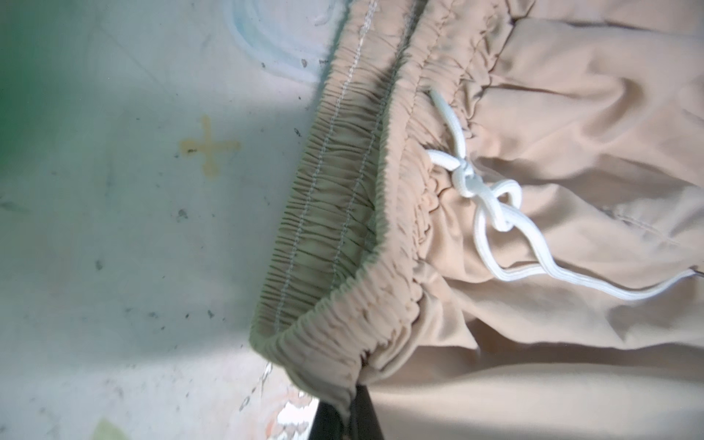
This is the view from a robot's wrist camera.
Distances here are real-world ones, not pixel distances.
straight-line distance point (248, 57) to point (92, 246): 0.097 m
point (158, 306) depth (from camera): 0.107 m
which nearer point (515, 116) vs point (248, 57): point (248, 57)
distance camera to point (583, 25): 0.132 m
